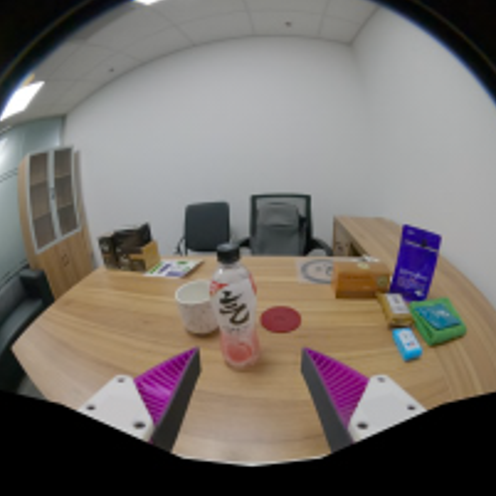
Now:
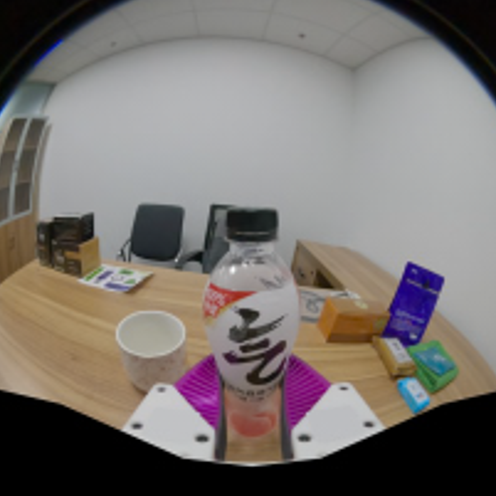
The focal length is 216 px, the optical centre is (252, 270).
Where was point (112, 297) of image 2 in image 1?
[172, 281]
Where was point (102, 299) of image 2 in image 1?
[164, 284]
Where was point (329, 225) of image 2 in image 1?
[365, 198]
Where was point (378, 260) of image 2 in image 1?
hidden
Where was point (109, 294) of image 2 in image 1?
[170, 280]
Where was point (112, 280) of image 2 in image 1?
[171, 269]
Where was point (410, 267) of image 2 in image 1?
[407, 229]
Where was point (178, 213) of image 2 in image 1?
[224, 207]
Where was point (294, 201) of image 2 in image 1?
[328, 179]
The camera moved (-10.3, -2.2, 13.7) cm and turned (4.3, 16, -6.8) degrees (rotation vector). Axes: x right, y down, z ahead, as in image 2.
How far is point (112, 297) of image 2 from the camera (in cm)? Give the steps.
Match in image 1: (172, 281)
Lens distortion: too large to triangulate
Estimated depth ~ 41.9 cm
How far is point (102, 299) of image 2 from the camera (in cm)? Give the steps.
Match in image 1: (164, 284)
Lens distortion: too large to triangulate
Estimated depth ~ 40.0 cm
